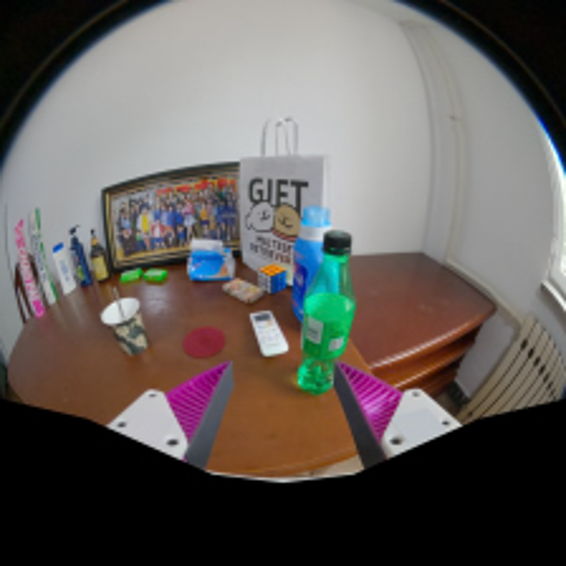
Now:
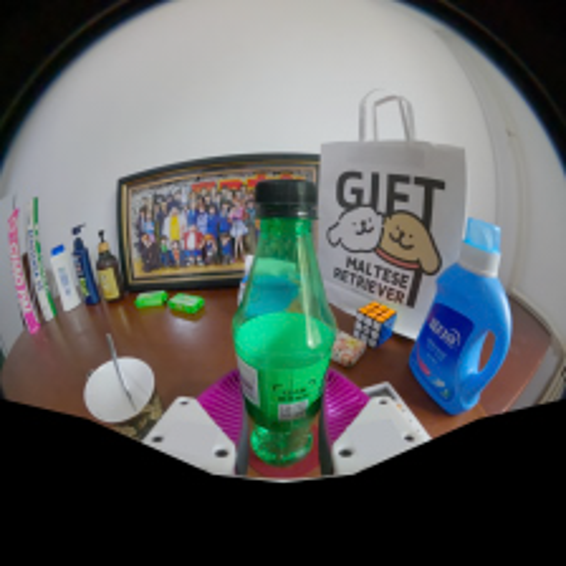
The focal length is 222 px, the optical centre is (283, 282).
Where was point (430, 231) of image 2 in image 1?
[300, 215]
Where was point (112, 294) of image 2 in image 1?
[102, 275]
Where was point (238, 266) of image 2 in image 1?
[189, 247]
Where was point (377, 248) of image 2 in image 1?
[273, 229]
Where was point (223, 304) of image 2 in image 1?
[181, 274]
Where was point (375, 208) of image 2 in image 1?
[270, 202]
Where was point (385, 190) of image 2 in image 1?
[275, 190]
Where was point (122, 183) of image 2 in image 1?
[105, 192]
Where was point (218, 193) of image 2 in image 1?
[174, 195]
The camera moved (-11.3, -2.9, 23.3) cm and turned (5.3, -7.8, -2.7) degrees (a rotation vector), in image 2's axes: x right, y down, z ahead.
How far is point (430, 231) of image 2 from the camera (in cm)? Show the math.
Same point in image 1: (300, 215)
Lens distortion: too large to triangulate
Estimated depth: about 28.5 cm
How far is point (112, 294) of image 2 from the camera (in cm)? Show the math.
Same point in image 1: (102, 275)
Lens distortion: too large to triangulate
Estimated depth: about 48.5 cm
